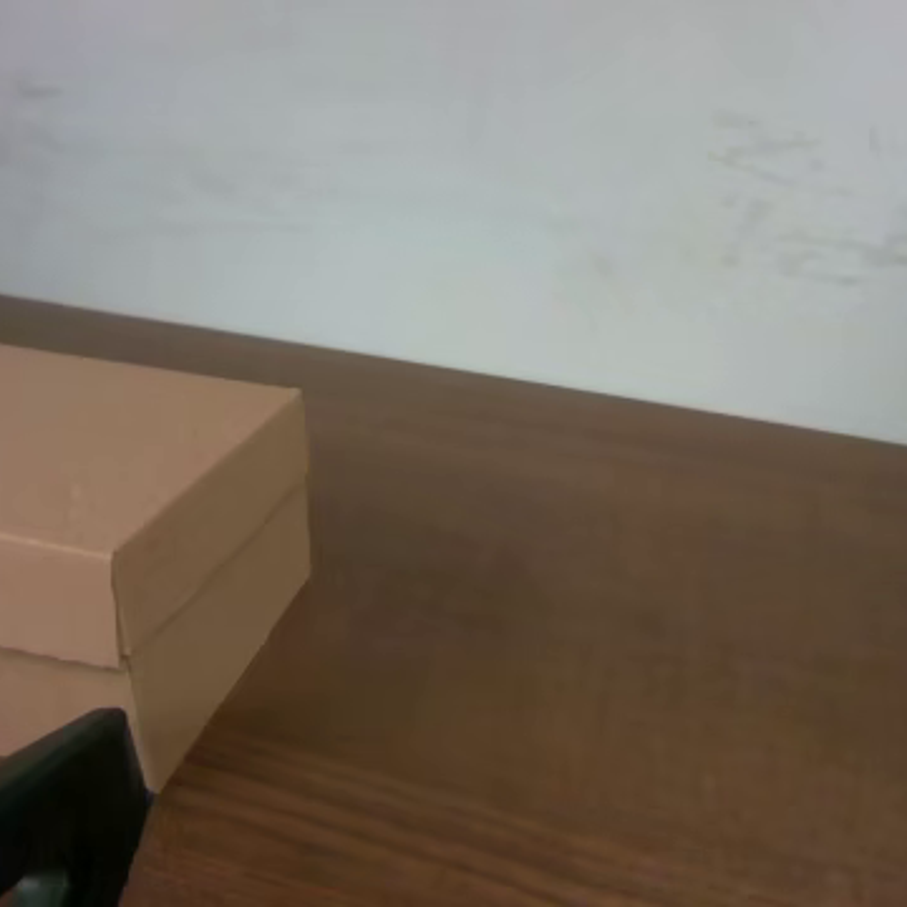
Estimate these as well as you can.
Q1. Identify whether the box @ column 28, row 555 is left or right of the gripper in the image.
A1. left

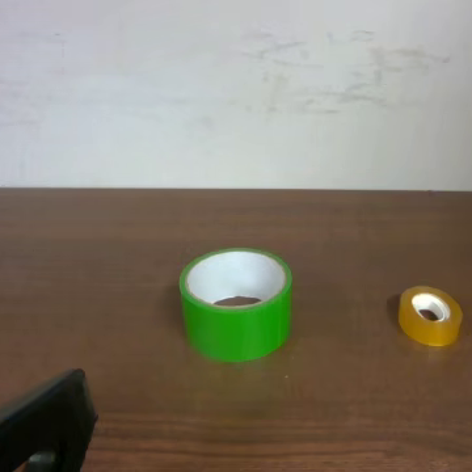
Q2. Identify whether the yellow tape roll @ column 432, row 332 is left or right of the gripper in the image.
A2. right

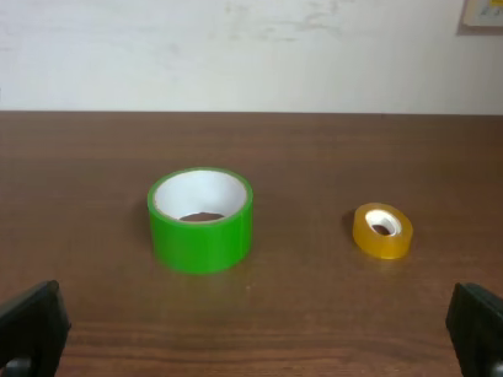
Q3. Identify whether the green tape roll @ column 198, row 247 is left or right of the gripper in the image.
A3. left

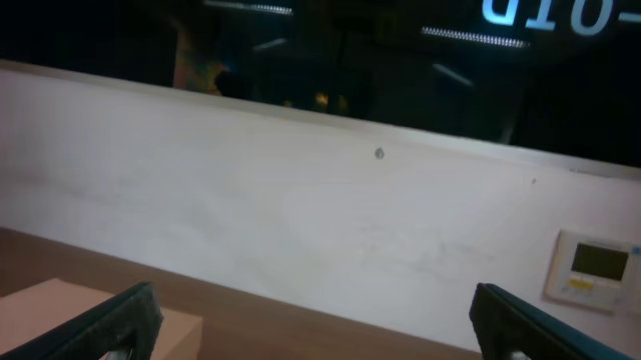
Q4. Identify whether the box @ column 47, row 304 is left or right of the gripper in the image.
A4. left

